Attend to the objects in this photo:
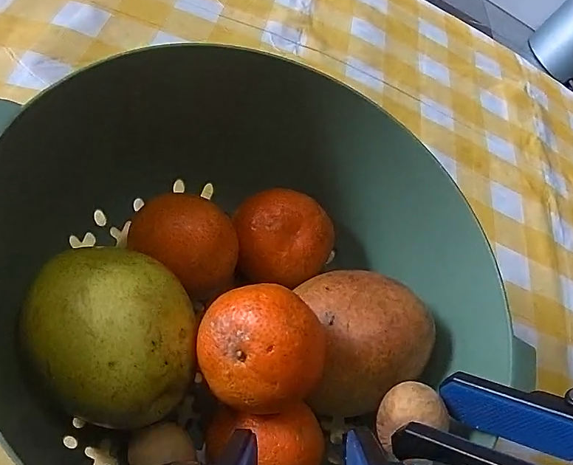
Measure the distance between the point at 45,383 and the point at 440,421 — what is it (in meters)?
0.130

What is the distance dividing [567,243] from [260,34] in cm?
27.3

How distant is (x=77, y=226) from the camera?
21.9 centimetres

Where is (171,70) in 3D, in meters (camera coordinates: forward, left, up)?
(0.207, 0.045, 0.064)

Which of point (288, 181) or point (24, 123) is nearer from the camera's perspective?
point (24, 123)

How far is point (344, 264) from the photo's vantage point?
268 mm

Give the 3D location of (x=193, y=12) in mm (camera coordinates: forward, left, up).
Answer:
(342, 62, 147)

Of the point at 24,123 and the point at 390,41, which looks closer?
the point at 24,123

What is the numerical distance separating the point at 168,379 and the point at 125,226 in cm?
9.6

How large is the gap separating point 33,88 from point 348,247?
0.184 m

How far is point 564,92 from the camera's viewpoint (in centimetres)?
53.0

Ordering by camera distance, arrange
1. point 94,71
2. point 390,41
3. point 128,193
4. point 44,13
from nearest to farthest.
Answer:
point 94,71 < point 128,193 < point 44,13 < point 390,41

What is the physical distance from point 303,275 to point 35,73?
181 millimetres

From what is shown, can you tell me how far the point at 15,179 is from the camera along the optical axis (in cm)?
16.4

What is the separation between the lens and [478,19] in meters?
1.479

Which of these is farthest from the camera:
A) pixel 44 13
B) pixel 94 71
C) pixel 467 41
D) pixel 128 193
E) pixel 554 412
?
pixel 467 41

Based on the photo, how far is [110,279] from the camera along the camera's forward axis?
0.168 metres

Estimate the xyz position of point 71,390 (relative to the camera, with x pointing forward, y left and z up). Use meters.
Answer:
(0.158, 0.068, -0.048)

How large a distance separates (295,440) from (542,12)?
1.814 meters

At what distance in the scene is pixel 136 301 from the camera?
0.547 feet

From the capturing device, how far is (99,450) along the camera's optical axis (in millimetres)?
189

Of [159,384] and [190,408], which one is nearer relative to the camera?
[159,384]

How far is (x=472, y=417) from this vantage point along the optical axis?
17.3 centimetres
